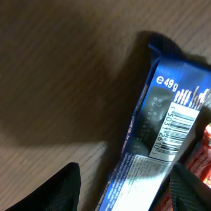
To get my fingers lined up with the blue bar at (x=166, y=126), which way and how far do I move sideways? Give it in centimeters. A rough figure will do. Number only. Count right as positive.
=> 2
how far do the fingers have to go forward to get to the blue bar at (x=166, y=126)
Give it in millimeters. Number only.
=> 8
